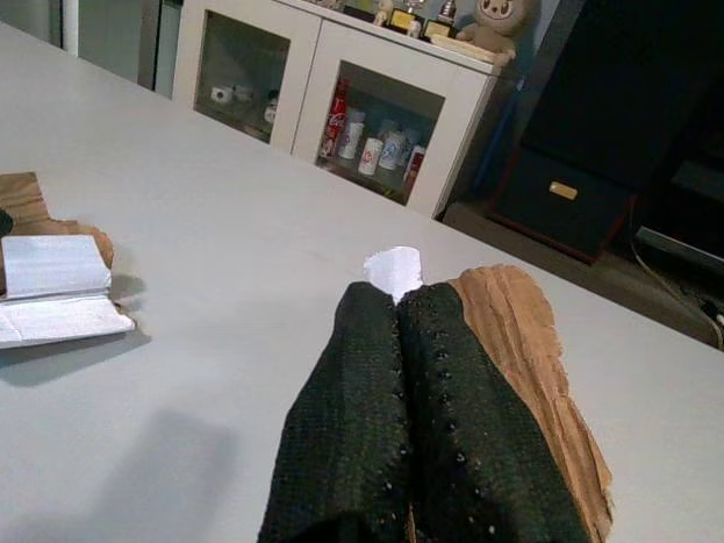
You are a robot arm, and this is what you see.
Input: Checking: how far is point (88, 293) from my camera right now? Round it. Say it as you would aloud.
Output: twenty-seven centimetres
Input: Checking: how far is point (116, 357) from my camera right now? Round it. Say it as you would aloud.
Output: twenty-five centimetres
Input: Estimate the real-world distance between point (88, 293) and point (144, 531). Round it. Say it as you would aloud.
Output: fifteen centimetres
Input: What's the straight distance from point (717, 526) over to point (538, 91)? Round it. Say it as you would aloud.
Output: seventy-nine centimetres
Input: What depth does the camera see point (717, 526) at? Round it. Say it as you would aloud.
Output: twenty-seven centimetres
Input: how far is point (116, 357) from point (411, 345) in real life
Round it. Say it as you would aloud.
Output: twenty-two centimetres
